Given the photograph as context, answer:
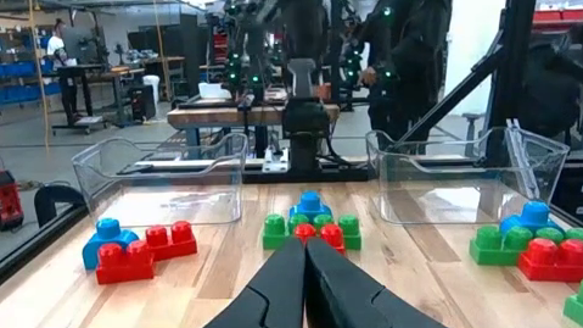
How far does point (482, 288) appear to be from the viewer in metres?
0.418

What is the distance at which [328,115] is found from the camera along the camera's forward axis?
0.752 meters

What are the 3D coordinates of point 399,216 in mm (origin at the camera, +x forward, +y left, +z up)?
(584, -158, -77)

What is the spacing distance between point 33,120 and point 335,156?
18.197ft

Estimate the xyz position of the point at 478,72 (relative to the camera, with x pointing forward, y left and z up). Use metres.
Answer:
(0.714, -0.326, 0.158)

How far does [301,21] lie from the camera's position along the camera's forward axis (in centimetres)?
68.6

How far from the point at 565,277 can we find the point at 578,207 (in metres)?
0.428

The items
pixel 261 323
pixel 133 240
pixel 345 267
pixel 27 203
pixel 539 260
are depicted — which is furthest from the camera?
pixel 27 203

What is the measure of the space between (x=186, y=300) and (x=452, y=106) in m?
0.571

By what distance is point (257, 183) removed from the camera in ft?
2.519

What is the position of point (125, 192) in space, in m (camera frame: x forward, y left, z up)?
(0.732, 0.315, -0.053)

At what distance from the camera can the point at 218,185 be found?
0.752 metres

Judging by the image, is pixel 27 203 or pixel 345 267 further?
pixel 27 203

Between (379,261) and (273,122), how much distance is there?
1344 mm

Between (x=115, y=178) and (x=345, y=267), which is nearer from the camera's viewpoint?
(x=345, y=267)

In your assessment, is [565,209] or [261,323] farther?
[565,209]

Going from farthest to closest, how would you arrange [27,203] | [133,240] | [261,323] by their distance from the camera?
1. [27,203]
2. [133,240]
3. [261,323]

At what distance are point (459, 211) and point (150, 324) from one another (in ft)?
1.520

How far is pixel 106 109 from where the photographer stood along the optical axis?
5.231 meters

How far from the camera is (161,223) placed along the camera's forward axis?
59.0cm

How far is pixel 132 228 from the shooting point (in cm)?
57.1

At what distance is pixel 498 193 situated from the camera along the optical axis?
0.615 m

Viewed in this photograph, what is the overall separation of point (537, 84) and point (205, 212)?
1936 millimetres
